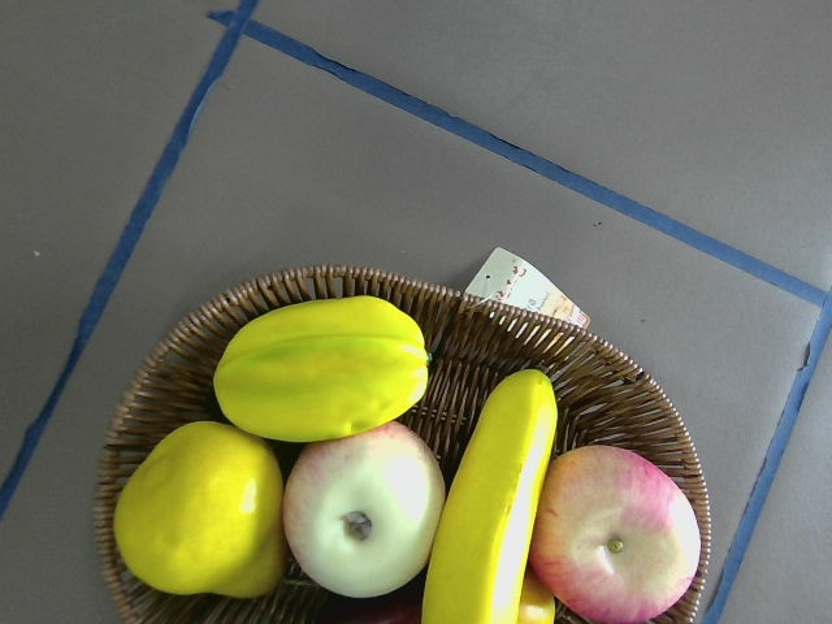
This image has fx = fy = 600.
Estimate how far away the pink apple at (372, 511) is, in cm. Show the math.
Actual size: about 7.5 cm
Endpoints: (286, 535), (445, 492)
Size in the image = sqrt((445 - 286)^2 + (535 - 492)^2) = 165 px
Depth = focal length * actual size / size in the image = 600 * 7.5 / 165 = 27.3 cm
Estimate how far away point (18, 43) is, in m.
0.34
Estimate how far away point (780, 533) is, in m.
0.37
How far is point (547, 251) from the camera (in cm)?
36.0
